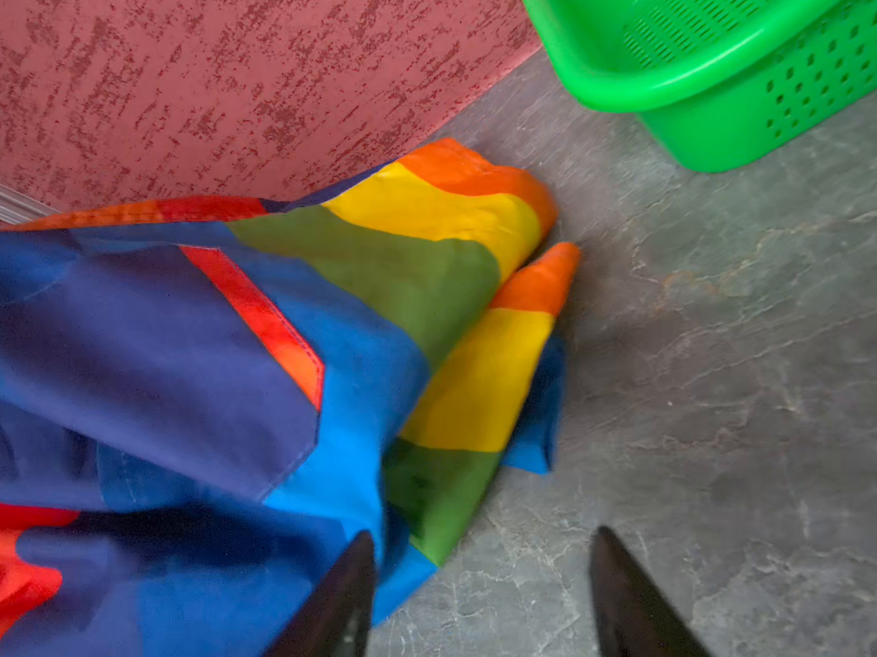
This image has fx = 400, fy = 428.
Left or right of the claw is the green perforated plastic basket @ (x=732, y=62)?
right
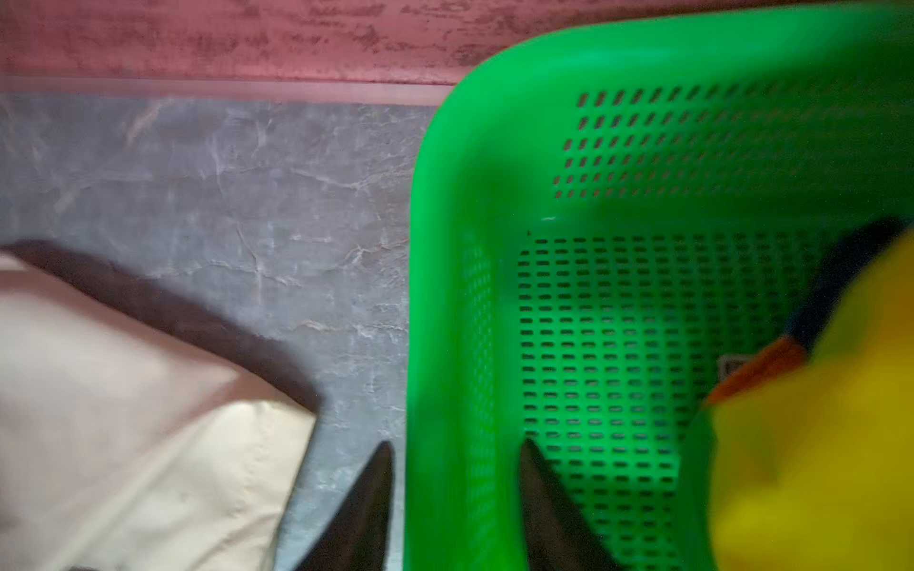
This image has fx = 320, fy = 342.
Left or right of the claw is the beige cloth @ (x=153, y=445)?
left
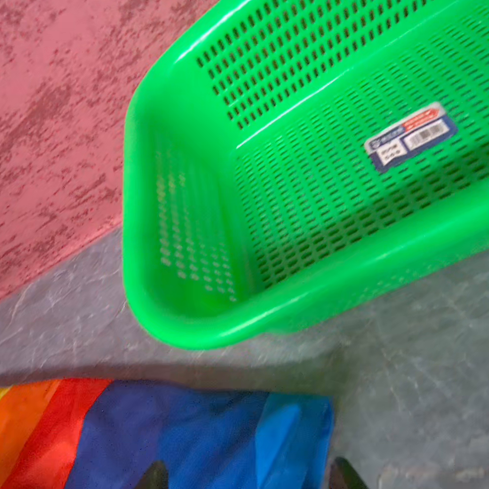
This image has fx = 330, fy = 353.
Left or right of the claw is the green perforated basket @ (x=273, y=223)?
right
